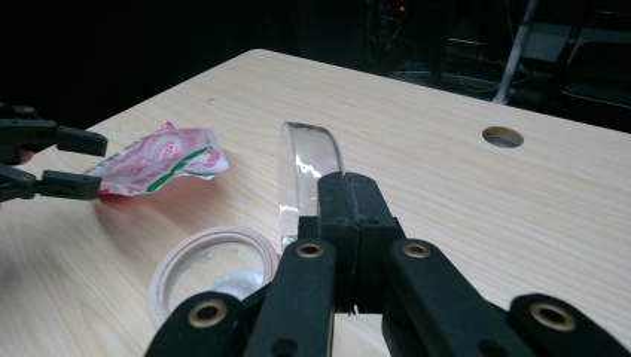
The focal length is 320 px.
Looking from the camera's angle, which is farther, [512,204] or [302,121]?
[302,121]

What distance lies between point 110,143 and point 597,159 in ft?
2.130

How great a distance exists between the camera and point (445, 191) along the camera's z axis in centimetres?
35.8

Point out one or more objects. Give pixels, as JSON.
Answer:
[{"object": "crumpled clear plastic bag", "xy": [159, 159]}]

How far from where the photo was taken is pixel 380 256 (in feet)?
0.264

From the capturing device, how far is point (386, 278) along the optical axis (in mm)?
79

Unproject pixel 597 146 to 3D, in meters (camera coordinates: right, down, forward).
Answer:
(0.348, -0.039, 0.396)

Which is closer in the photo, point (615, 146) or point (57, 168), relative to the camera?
point (615, 146)

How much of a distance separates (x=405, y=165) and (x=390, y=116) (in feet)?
0.373

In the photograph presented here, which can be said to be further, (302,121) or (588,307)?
(302,121)

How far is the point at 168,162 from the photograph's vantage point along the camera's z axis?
14.04 inches

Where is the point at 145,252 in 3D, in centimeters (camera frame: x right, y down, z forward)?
(-17.3, 7.5, 32.8)

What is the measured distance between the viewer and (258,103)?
539 mm

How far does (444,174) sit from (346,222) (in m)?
0.328

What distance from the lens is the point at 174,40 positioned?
132.6 cm

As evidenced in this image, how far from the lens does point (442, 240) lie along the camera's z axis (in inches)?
12.18

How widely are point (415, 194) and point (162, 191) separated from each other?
0.300 meters

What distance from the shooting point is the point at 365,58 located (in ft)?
5.502
